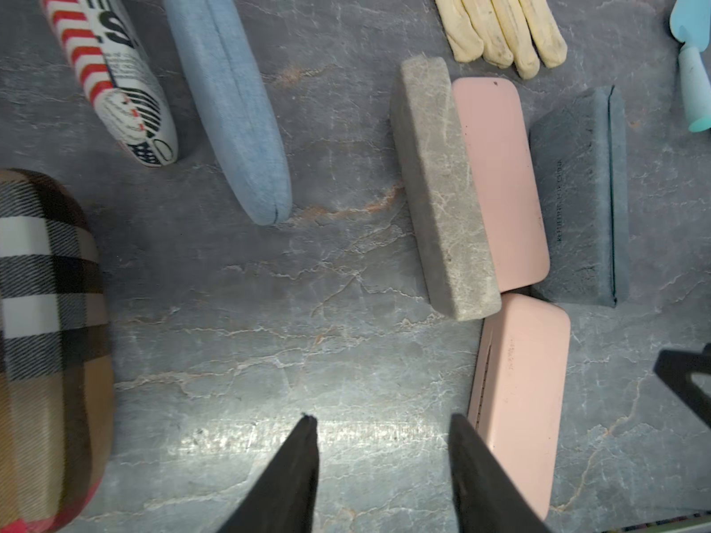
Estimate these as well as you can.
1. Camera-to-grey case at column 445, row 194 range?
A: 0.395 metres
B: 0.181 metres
B
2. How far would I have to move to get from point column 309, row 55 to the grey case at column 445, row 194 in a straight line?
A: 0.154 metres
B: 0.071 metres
A
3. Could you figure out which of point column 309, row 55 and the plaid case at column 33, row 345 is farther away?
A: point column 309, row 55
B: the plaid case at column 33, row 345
A
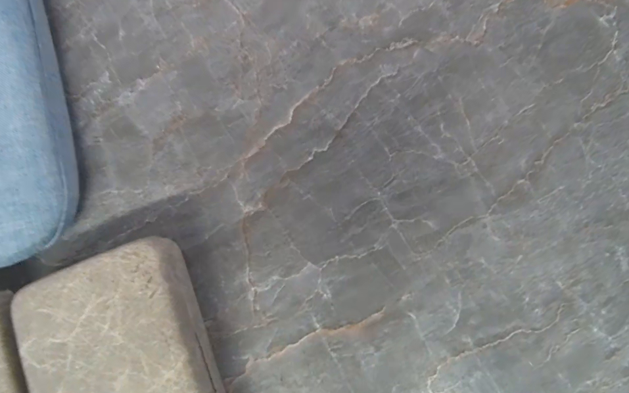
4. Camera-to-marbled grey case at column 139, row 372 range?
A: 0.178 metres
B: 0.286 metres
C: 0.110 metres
A
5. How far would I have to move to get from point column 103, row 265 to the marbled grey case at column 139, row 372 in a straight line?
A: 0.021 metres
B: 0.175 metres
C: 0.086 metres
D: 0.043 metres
D
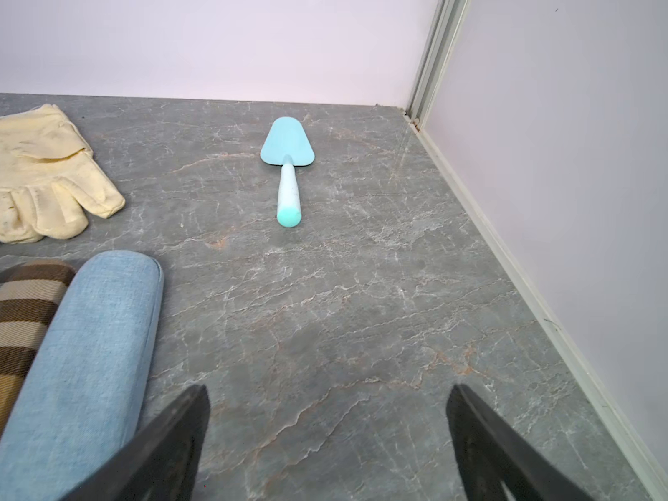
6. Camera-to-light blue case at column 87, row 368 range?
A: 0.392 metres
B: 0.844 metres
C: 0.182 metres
C
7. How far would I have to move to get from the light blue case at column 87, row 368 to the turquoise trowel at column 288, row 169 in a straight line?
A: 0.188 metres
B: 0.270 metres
B
